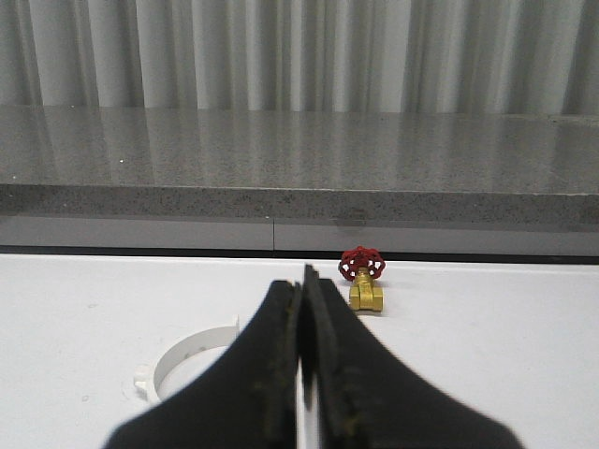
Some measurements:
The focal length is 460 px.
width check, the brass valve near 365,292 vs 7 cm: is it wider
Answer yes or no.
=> No.
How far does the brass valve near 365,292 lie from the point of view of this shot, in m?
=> 0.477 m.
